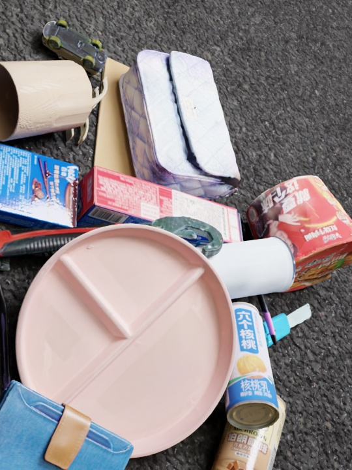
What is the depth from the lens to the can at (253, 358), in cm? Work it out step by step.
Edge pixels: (252, 305), (251, 430)
Physical size across the view ≈ 13.6 cm
Size in the image = √((252 − 251)² + (430 − 305)²) = 125 px
Focal length ≈ 600 px
Depth = focal length × physical size ÷ size in the image = 600 × 13.6 ÷ 125 = 65.3 cm
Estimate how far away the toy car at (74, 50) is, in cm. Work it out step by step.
Edge pixels: (43, 28), (104, 64)
Physical size across the view ≈ 9.3 cm
Size in the image = √((104 − 43)² + (64 − 28)²) = 71 px
Depth = focal length × physical size ÷ size in the image = 600 × 9.3 ÷ 71 = 78.6 cm
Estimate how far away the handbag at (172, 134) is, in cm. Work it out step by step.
Edge pixels: (154, 50), (191, 194)
Physical size across the view ≈ 19.3 cm
Size in the image = √((191 − 154)² + (194 − 50)²) = 149 px
Depth = focal length × physical size ÷ size in the image = 600 × 19.3 ÷ 149 = 77.7 cm
